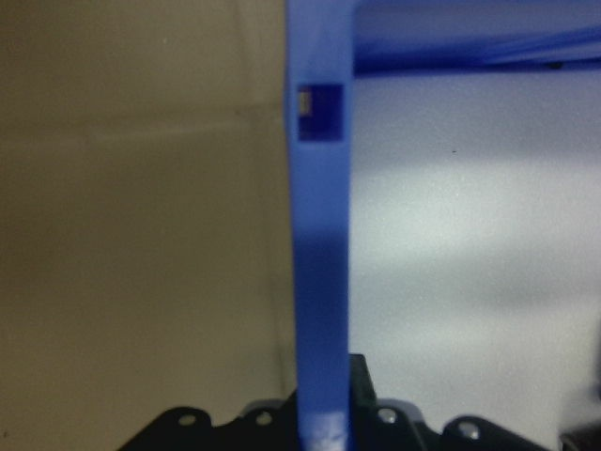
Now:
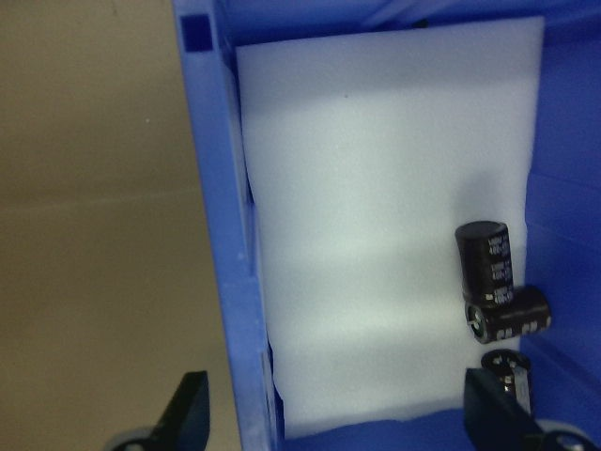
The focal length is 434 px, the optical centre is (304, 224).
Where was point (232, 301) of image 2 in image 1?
moved
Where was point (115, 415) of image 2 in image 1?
[123, 390]
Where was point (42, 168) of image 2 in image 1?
[46, 101]
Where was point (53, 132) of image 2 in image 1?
[59, 58]
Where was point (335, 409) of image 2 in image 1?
hidden
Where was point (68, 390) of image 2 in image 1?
[71, 359]
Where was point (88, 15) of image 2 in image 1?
out of view
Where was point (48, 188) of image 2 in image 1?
[52, 125]
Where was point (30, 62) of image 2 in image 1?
out of view
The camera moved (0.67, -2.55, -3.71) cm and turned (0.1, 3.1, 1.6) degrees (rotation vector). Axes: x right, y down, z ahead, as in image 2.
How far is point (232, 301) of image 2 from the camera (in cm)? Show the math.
Match in image 1: it moved, so can't triangulate
Depth by eye ≈ 14.8 cm
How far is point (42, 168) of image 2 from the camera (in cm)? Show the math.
Match in image 1: (46, 101)
Lens distortion: small
Without the rotation = (46, 101) rotated by (-0.1, -3.1, -1.6) degrees = (10, 105)
Disparity in y = 105 - 168 = -63 px
Pixels from centre = 105 - 224 = -119 px
Depth = (focal length × move down - pixels from centre × move ahead) / disparity = (434 × (-2.55) - (-119) × (-3.71)) / (-63) = (-1106.7 - 441.49) / (-63) = -1548.19 / (-63) = 24.6 cm
